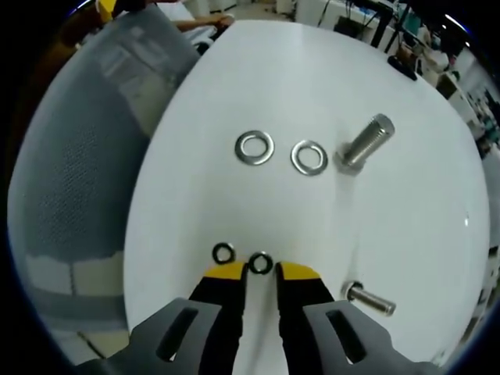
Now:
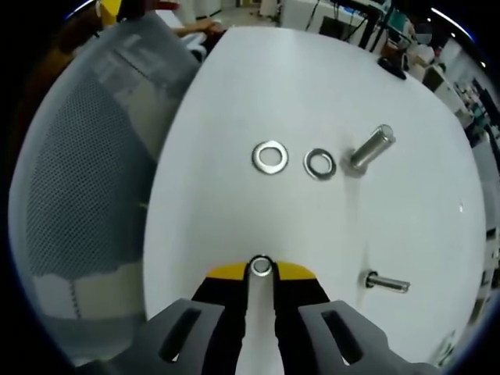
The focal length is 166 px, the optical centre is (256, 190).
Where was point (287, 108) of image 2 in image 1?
[281, 99]
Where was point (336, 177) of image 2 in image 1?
[326, 173]
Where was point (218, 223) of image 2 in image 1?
[195, 212]
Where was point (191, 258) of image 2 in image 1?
[167, 245]
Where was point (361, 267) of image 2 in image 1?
[346, 275]
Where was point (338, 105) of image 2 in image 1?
[338, 98]
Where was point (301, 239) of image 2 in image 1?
[279, 237]
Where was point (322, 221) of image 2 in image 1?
[305, 219]
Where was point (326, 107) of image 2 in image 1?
[323, 99]
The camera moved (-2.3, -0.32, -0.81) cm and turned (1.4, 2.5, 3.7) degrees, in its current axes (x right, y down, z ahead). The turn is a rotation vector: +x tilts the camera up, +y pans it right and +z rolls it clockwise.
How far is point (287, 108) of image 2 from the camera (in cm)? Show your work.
Same point in image 1: (281, 99)
Lens distortion: too large to triangulate
Estimated depth ≈ 17.8 cm
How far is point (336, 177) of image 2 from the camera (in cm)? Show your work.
Same point in image 1: (326, 173)
Lens distortion: too large to triangulate
Estimated depth ≈ 15.2 cm
